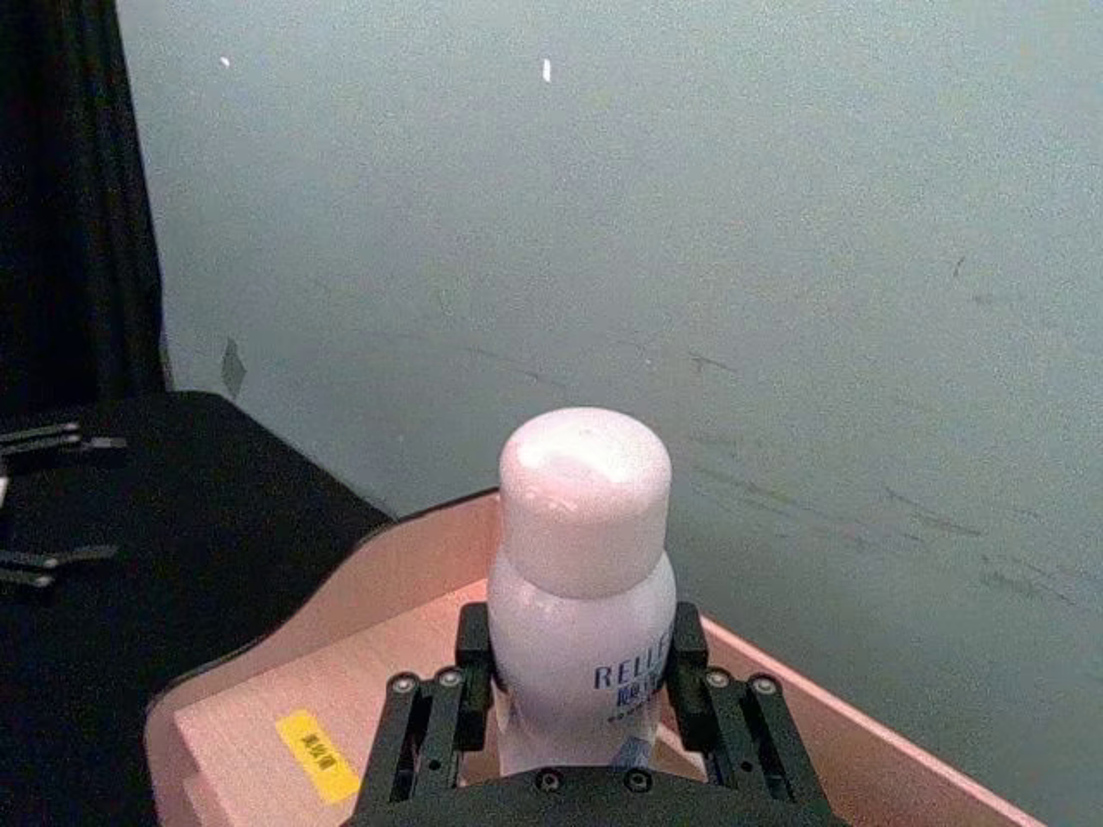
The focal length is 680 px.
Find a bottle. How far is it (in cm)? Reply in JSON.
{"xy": [585, 571], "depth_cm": 12.3}
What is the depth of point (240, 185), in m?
0.69
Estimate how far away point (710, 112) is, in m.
0.32
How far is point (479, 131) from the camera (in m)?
0.43
